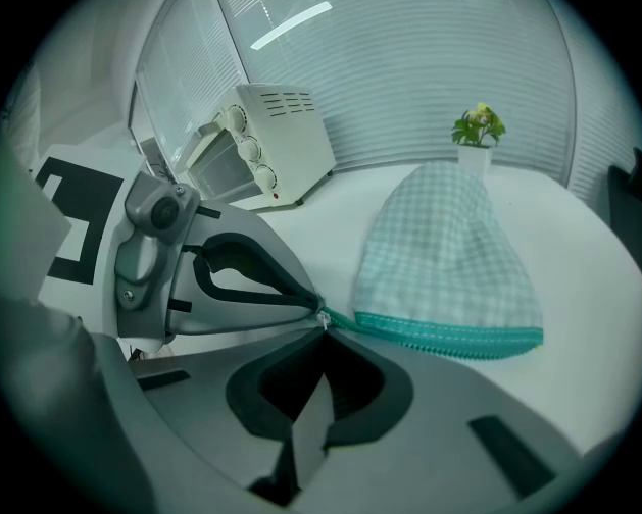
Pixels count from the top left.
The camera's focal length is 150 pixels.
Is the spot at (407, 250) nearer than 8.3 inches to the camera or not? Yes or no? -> Yes.
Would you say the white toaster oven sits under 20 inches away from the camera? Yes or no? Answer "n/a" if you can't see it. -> Yes.
